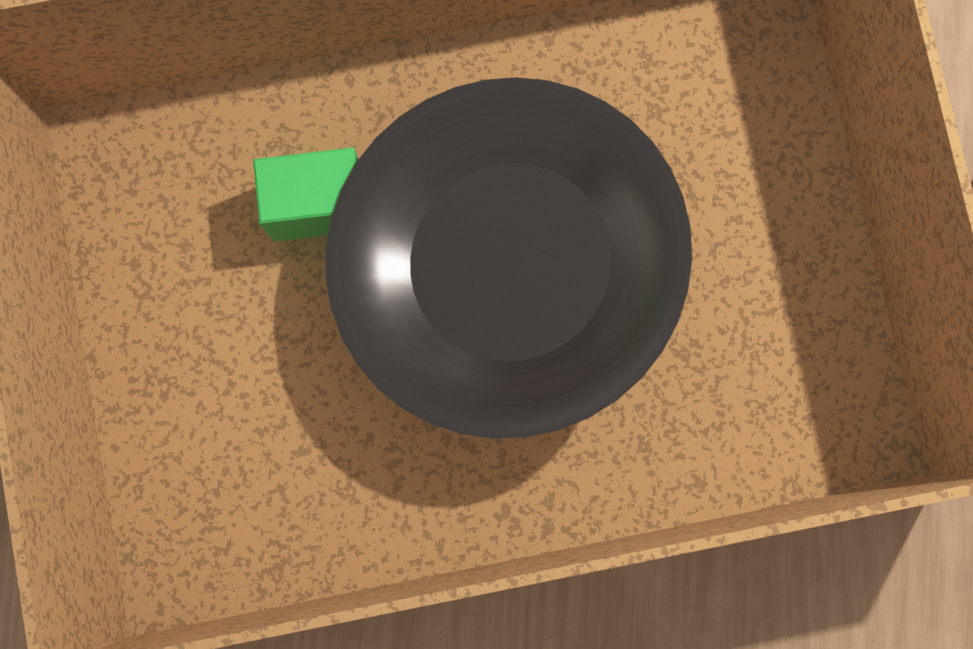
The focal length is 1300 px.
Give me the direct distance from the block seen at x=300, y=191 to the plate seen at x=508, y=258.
0.096 meters
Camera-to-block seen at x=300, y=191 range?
0.572 meters
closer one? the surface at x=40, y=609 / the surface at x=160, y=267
the surface at x=40, y=609
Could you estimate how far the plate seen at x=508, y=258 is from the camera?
0.567 meters
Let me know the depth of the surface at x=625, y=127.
0.555 meters
